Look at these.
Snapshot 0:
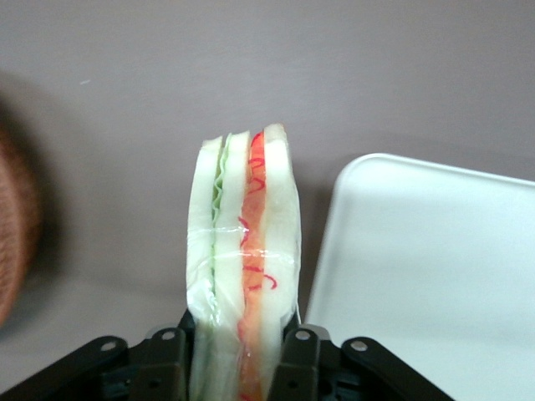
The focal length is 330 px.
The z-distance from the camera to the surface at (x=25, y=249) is 27 cm.
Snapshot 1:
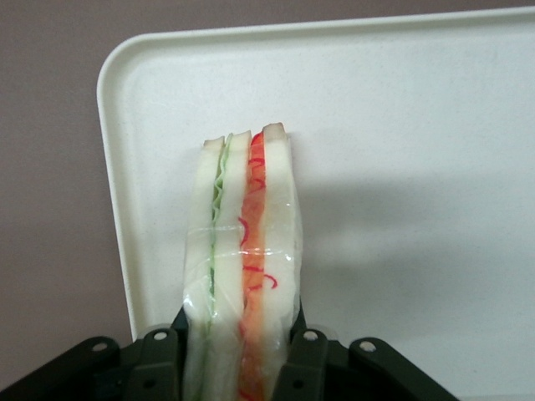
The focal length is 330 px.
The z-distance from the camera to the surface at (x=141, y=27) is 19 cm.
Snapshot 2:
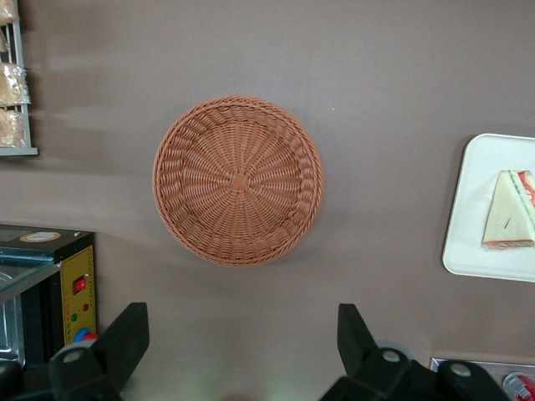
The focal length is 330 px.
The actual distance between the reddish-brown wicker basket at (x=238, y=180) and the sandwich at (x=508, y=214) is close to 50 cm.
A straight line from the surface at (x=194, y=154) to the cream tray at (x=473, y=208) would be 52 cm long.
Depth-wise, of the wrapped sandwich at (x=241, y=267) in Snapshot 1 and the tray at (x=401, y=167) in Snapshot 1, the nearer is the wrapped sandwich.
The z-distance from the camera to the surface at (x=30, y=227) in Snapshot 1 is 21 cm.
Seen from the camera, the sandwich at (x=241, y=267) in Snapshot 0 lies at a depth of 12 cm.
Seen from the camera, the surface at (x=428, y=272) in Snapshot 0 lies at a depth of 30 cm.
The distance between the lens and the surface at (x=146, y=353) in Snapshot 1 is 11 cm.
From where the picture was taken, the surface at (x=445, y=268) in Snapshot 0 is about 29 cm away.
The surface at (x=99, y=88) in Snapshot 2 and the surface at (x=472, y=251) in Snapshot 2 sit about 76 cm from each other.
